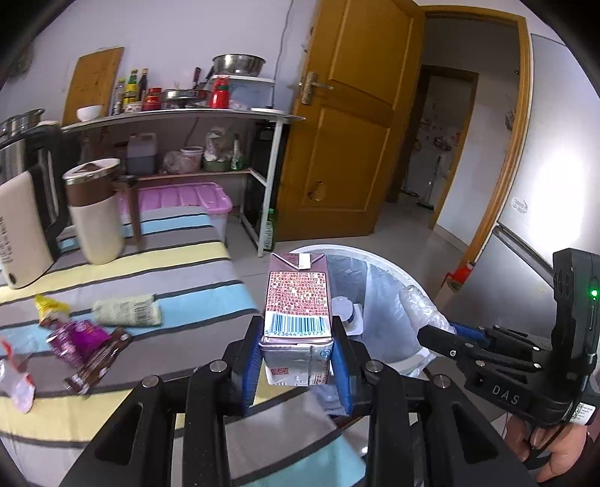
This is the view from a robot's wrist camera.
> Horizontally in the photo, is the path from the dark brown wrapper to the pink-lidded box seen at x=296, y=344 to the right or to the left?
Right.
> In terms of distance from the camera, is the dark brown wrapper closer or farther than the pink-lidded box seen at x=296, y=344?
Farther.
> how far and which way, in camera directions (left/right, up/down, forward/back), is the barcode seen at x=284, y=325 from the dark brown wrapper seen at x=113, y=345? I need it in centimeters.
Right 16.8 centimeters, then up 5.0 centimeters, then back 5.0 centimeters.
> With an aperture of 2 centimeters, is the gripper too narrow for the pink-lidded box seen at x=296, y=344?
Yes.
